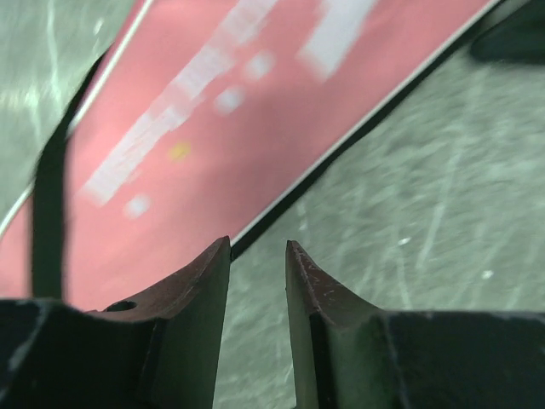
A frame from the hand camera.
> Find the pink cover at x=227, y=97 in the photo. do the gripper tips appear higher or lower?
In the photo, the gripper tips appear lower than the pink cover at x=227, y=97.
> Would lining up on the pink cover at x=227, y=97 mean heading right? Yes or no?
no
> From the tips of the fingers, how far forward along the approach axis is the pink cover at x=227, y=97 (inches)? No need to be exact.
Roughly 4 in ahead of the tips.
